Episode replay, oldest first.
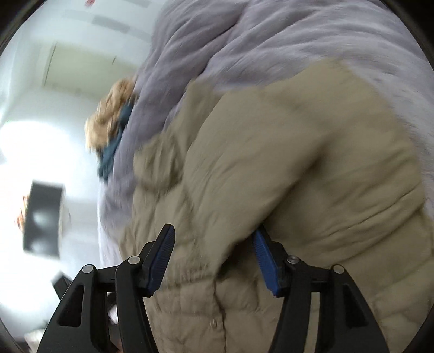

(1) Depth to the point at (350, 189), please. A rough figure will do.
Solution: 3 inches
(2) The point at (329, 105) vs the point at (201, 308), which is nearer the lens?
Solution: the point at (329, 105)
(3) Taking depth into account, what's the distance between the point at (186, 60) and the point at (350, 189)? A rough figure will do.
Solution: 18 inches
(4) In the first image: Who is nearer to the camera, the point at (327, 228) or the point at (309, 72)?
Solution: the point at (327, 228)
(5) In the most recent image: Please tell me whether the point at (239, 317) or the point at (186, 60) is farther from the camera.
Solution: the point at (186, 60)
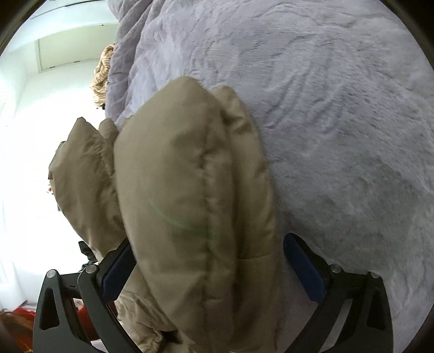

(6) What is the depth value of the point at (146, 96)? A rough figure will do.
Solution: 10 inches
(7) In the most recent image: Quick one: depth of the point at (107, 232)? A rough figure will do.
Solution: 4 inches
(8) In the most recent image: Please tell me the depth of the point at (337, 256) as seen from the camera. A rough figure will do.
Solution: 3 inches
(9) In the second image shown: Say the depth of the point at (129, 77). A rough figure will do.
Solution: 16 inches
